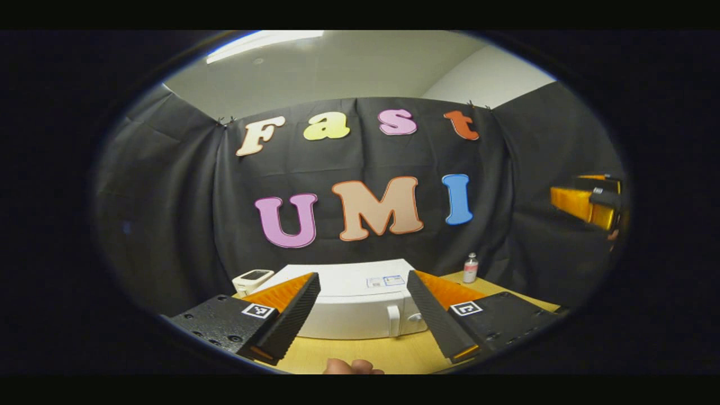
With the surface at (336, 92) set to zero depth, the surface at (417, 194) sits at -46.9 centimetres.
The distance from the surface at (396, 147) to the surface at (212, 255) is 103.9 centimetres.
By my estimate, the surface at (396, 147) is 66.5 centimetres from the camera.
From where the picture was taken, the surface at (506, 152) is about 64.9 centimetres away.
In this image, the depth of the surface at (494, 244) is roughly 63.3 centimetres.
